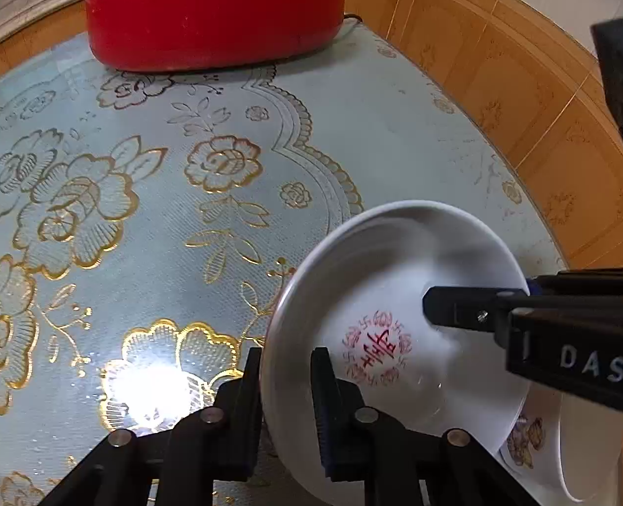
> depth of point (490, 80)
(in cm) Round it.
80 centimetres
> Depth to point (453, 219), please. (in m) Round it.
0.12 metres
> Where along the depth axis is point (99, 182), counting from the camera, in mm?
180 millimetres
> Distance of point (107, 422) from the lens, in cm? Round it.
11 centimetres
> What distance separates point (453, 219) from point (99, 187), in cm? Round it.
22 centimetres
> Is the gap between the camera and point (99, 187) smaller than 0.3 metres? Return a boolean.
true
